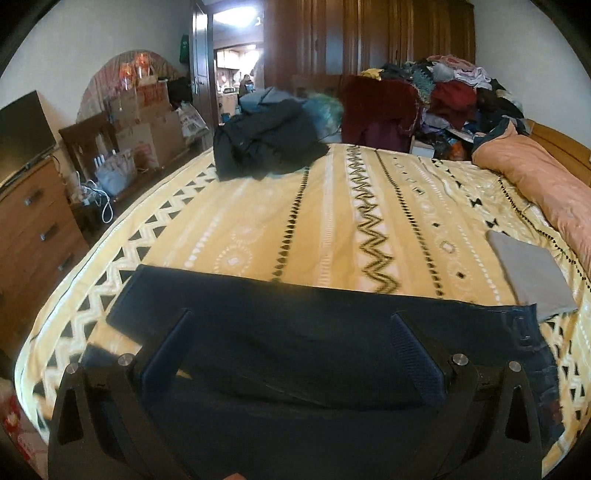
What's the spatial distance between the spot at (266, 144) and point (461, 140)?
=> 136.0 cm
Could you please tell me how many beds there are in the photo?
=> There is one bed.
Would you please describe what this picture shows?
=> A gripper is over a bed with a patterned yellow cover and dark trousers spread out on it, with heaps of clothes at the far side, a wooden dresser on the left and an open doorway behind.
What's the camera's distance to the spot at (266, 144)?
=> 75.8 cm
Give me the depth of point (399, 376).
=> 25.2 cm
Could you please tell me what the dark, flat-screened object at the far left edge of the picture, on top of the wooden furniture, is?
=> A television or monitor
